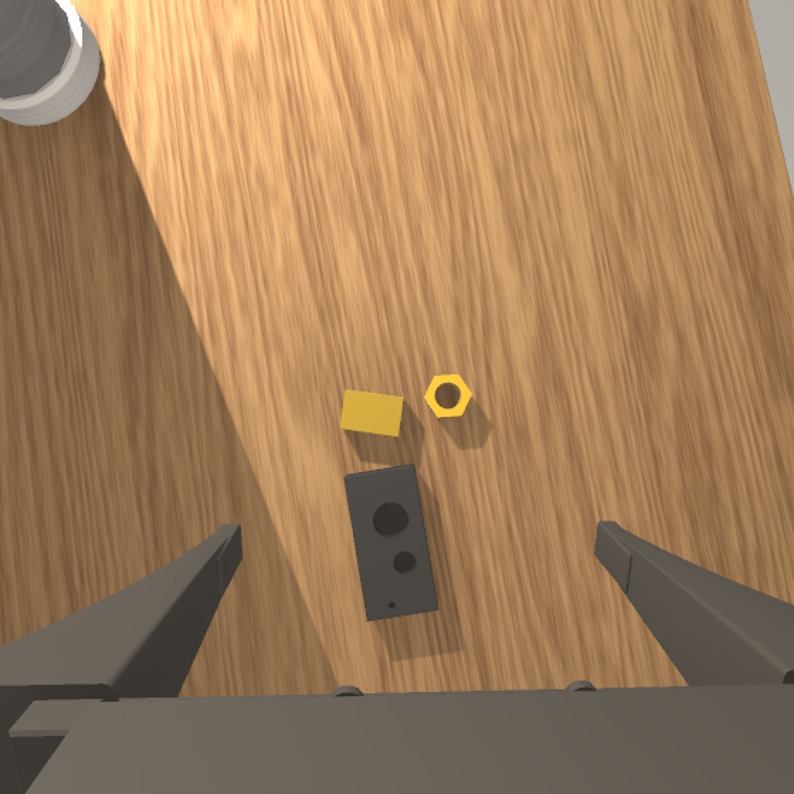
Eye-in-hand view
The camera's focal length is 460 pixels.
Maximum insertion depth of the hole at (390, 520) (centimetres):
1.2 cm
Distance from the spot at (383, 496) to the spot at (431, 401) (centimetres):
6.5 cm
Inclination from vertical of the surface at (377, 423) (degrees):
90 degrees
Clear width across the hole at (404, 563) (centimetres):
1.4 cm
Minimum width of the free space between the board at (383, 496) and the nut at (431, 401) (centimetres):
3.3 cm
